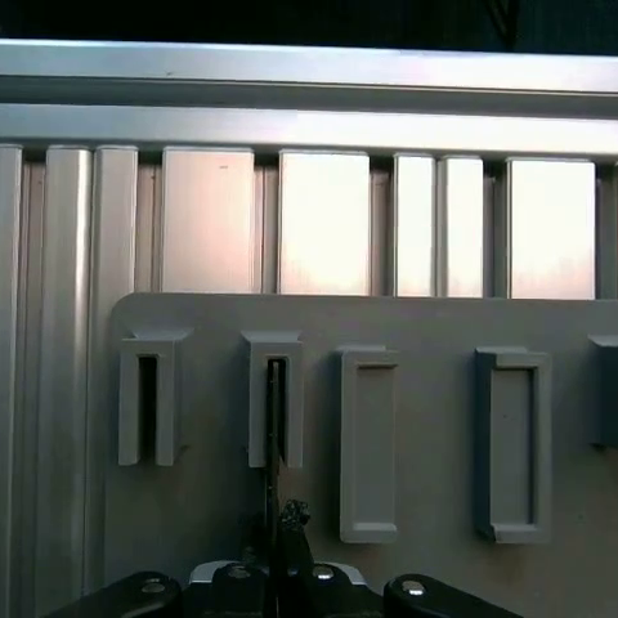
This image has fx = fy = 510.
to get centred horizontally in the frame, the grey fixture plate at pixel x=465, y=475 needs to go left.
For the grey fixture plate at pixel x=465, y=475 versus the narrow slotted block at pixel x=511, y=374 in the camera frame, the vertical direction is down.
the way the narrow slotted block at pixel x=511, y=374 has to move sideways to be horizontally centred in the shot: left.
